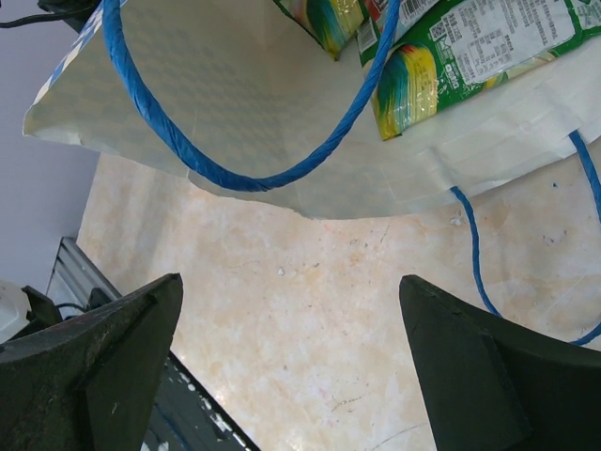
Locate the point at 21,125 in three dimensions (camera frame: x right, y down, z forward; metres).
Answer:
(-0.487, -0.180, 0.634)

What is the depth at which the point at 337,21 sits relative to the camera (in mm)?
315

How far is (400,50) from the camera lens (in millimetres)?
273

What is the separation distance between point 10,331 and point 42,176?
37.3 cm

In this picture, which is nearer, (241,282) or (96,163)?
(241,282)

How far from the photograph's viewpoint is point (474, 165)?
0.254m

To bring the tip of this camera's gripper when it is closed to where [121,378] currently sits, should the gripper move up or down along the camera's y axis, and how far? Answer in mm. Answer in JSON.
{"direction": "down", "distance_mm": 20}

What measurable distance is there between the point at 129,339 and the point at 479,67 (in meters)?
0.259

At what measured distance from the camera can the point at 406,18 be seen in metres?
0.262

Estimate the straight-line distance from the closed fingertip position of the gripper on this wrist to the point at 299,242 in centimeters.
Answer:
20.3

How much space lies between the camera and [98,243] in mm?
638

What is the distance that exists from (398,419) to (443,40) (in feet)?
0.896

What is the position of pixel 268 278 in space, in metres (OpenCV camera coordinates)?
(-0.033, 0.050, 0.372)

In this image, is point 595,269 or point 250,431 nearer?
point 595,269

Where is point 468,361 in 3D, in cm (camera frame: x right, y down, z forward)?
(4.2, 3.4, 9.2)

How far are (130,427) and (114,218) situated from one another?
57.5cm

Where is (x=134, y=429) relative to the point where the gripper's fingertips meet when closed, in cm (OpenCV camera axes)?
(-4.4, 3.8, -4.3)

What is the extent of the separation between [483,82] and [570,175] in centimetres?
8.1

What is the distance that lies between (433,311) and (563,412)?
0.181 feet

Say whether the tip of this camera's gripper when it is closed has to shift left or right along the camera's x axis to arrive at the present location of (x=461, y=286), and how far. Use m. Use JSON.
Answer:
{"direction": "right", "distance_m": 0.116}

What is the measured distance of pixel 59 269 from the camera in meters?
0.733

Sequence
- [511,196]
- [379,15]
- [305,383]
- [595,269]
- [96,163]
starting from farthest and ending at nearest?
1. [96,163]
2. [305,383]
3. [379,15]
4. [511,196]
5. [595,269]

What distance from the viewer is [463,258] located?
0.257m

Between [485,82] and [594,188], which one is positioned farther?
[485,82]

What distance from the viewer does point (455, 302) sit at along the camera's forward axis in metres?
0.109

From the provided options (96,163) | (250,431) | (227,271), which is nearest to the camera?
(250,431)

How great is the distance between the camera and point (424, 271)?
10.74 inches
